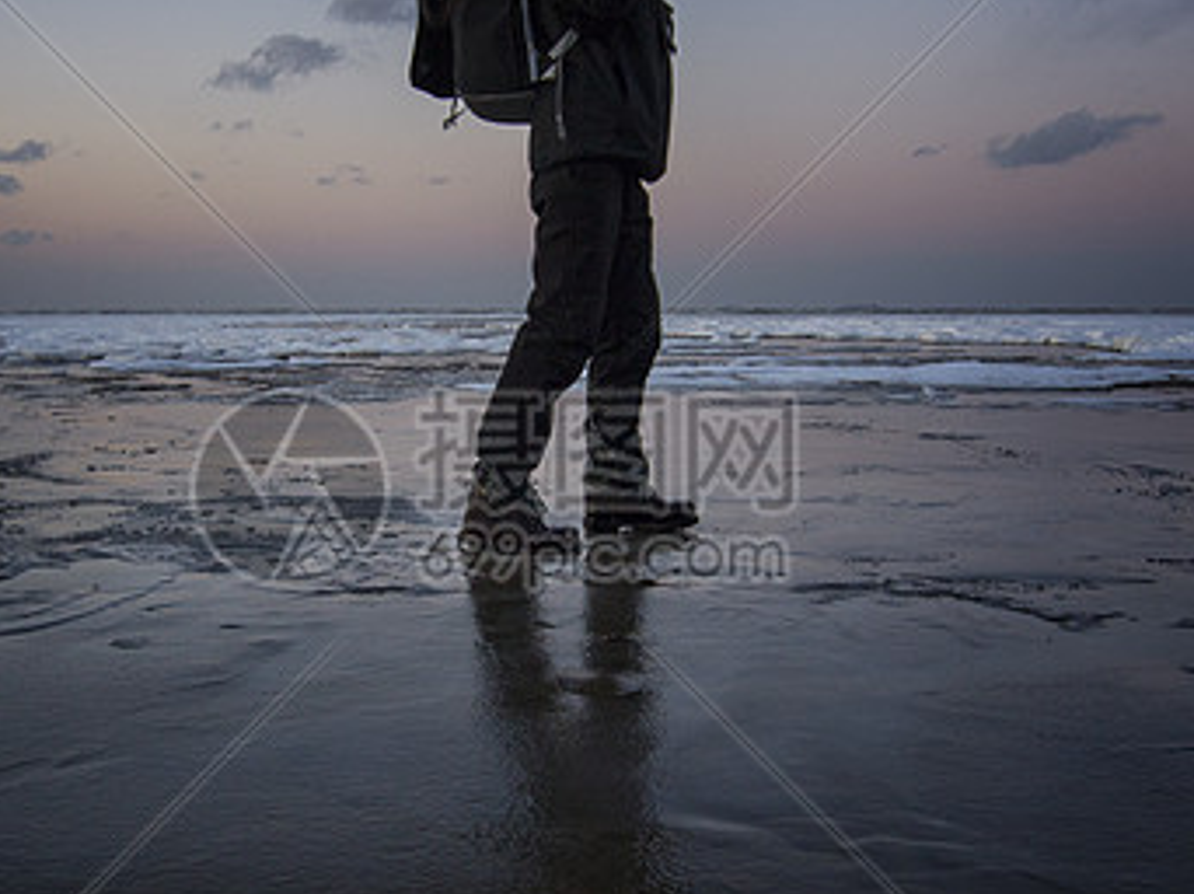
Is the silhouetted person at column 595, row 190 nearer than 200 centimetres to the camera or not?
no
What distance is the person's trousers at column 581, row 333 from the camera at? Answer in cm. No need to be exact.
326 centimetres
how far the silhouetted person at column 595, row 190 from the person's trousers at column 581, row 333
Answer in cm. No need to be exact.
32 centimetres
